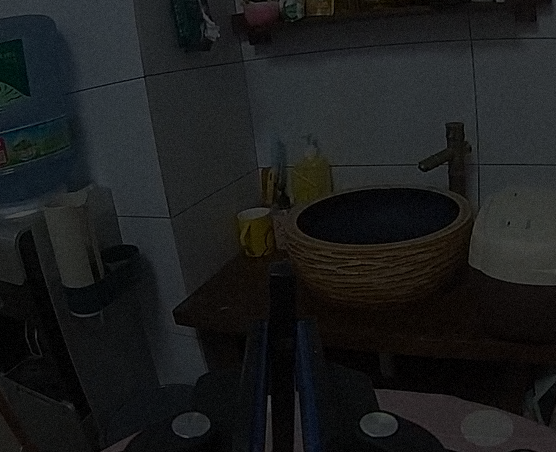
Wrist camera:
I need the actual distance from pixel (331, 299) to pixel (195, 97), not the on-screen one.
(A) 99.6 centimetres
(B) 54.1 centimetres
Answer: (B)
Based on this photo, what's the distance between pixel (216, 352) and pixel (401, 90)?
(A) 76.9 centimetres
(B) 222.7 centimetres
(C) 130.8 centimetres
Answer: (A)
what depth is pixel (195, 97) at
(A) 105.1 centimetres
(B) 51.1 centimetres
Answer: (A)
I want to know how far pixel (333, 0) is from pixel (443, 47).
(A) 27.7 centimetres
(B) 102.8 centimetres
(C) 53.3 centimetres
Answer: (A)
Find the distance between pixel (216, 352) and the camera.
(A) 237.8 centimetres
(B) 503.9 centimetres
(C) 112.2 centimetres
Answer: (C)
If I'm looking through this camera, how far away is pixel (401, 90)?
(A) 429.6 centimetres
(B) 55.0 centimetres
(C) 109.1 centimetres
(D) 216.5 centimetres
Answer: (C)
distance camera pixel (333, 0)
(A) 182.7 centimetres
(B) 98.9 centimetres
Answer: (B)
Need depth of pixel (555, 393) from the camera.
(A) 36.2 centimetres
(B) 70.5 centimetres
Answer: (B)
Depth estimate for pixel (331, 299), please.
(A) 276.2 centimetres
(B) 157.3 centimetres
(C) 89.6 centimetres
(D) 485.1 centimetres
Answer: (C)
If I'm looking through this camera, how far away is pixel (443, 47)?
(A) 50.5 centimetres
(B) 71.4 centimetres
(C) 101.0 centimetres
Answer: (C)
